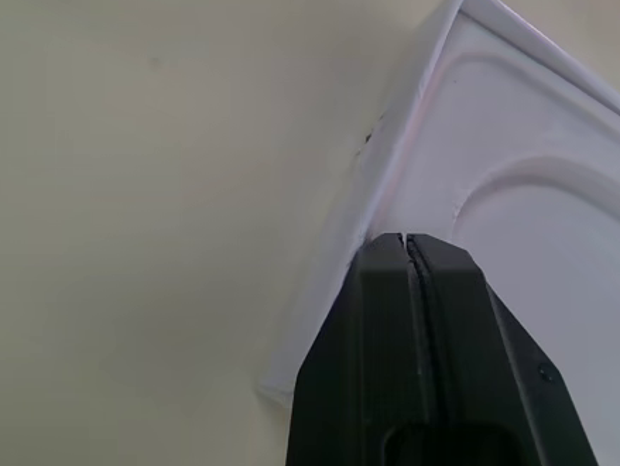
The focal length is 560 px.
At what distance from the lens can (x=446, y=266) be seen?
0.254 ft

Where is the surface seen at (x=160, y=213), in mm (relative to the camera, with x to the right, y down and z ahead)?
(-27, -4, 103)

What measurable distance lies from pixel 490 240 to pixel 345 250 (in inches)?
1.14

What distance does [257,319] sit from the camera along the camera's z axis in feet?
0.341

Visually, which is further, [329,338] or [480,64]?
[480,64]

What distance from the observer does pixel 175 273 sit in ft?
0.333

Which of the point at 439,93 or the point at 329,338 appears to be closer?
the point at 329,338

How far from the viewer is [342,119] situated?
0.114 metres

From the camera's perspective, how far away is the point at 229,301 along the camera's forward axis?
0.103m

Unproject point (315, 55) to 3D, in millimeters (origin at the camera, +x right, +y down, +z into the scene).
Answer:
(1, -38, 117)

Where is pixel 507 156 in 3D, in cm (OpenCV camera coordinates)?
(4.0, -1.6, 11.0)

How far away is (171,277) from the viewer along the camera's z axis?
10.1 centimetres

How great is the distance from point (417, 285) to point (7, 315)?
0.065m

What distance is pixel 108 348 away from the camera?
0.313ft

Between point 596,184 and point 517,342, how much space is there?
0.067 m

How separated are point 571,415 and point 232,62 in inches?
3.51

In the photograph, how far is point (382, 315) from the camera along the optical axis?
68mm

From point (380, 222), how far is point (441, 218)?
12mm

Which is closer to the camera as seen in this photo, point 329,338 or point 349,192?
point 329,338

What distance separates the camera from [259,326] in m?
0.104
